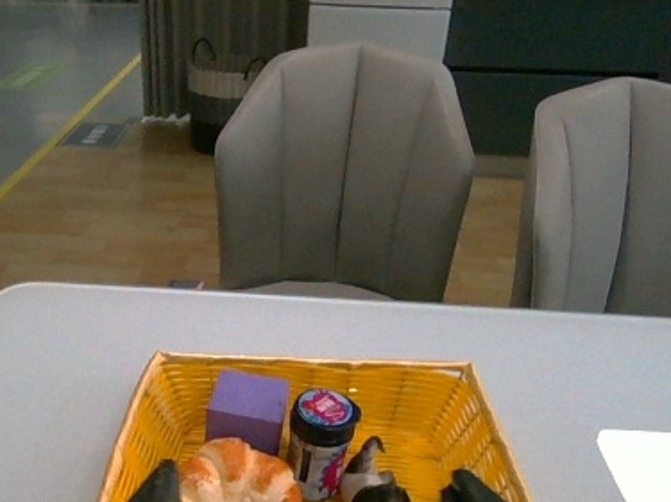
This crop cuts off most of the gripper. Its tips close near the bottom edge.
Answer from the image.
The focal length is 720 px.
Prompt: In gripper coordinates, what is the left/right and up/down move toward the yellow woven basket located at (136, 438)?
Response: left by 0.086 m, down by 0.262 m

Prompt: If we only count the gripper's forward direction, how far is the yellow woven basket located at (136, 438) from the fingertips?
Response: 0.349 m

